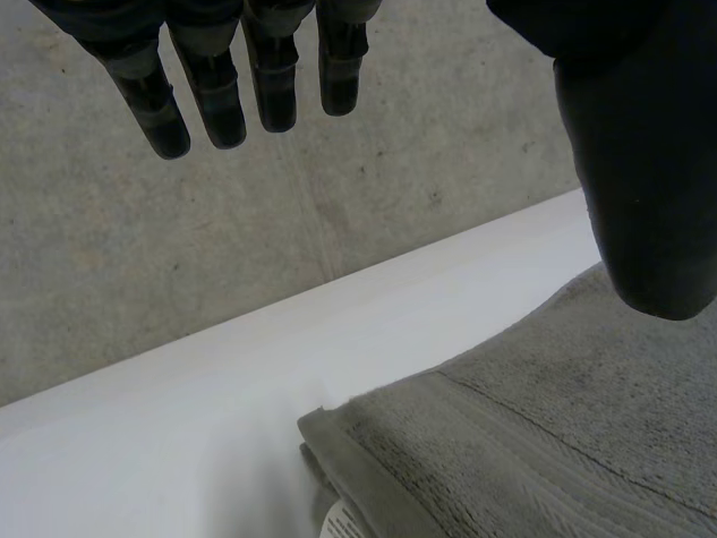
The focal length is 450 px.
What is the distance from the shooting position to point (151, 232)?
61.2 centimetres

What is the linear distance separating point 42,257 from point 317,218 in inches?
14.63

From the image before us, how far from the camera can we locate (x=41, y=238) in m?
0.57

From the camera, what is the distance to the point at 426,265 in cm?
64.3

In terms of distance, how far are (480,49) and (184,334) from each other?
660 millimetres

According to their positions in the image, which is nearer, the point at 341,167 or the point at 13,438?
the point at 13,438

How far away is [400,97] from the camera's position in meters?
0.71

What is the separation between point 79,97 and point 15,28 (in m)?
0.09

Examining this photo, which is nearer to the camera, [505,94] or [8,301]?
[8,301]

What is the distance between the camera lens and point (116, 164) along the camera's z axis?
58.5 cm

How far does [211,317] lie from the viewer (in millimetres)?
656

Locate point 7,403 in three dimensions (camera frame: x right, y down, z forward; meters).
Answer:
(-0.463, 0.178, 0.581)

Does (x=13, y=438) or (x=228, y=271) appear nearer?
(x=13, y=438)

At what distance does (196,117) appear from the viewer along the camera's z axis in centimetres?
60.9

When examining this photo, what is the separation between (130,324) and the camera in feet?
2.03

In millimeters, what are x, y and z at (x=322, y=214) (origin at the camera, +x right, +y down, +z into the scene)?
(-56, -84, 692)

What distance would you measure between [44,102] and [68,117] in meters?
0.03

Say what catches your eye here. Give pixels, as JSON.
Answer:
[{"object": "small white tag", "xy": [344, 522]}]
